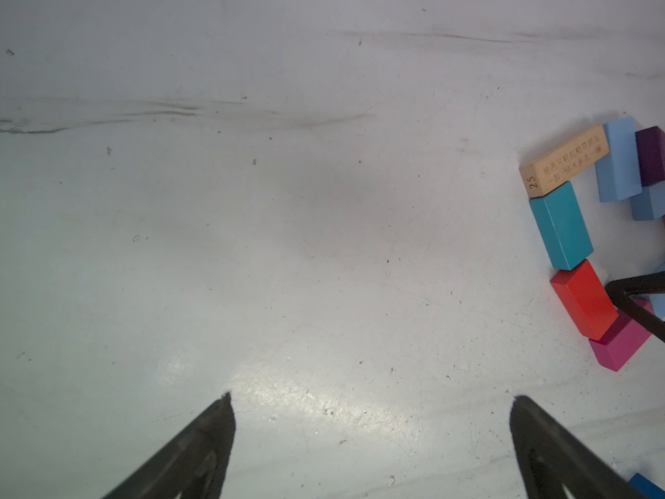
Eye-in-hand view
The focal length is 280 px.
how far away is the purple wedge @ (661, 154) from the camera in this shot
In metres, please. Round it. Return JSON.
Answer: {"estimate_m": 0.19}
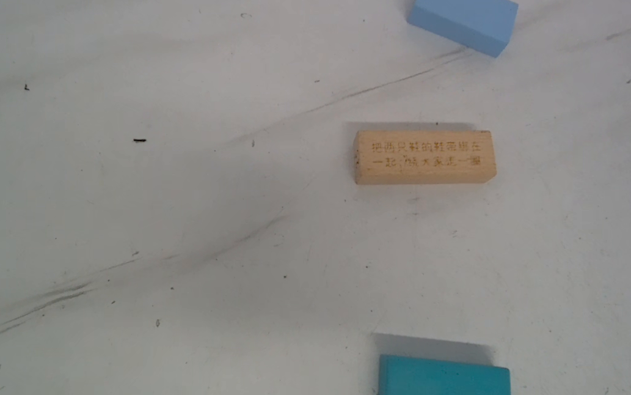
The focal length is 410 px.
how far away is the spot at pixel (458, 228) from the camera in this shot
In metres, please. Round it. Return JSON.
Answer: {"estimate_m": 0.23}
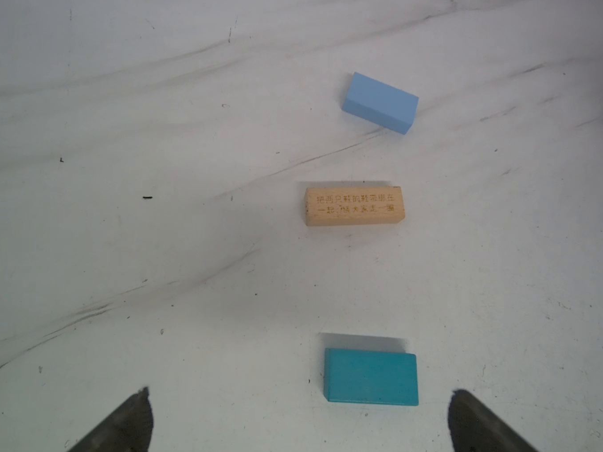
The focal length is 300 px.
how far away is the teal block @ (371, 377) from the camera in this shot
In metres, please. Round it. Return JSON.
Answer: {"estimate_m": 0.19}
